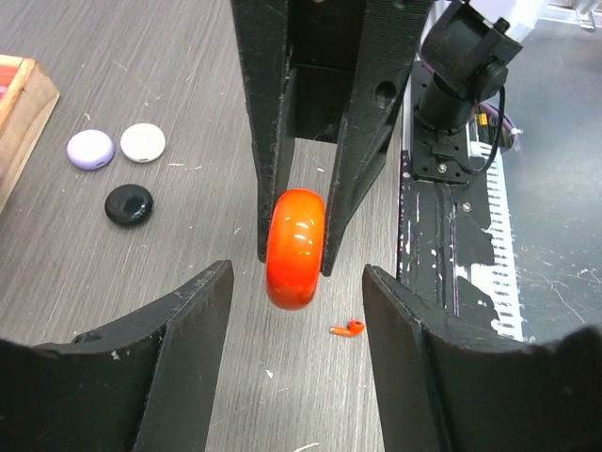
Estimate, in the real 3D scene, the distance from the point at <483, 71> to the point at <224, 160>.
[A] 29.1 cm
[B] 49.8 cm
[C] 17.0 cm
[D] 85.1 cm
[A]
Estimate, in the real 3D scene, the distance from the point at <149, 173> to the point at <315, 52>.
[A] 19.5 cm
[B] 32.3 cm
[C] 89.1 cm
[D] 53.7 cm
[B]
Estimate, in the real 3D scene, the distance from the point at <92, 261> to the point at <409, 410>.
[A] 24.1 cm
[B] 15.4 cm
[C] 37.8 cm
[C]
Distance to the point at <224, 160> exceeds distance to the point at <92, 261> by how much?
[A] 3.4 cm
[B] 6.4 cm
[C] 1.8 cm
[D] 1.0 cm
[B]
How far is the point at <409, 410> from where the picture was taken?
[A] 8.2 cm
[B] 4.8 cm
[A]
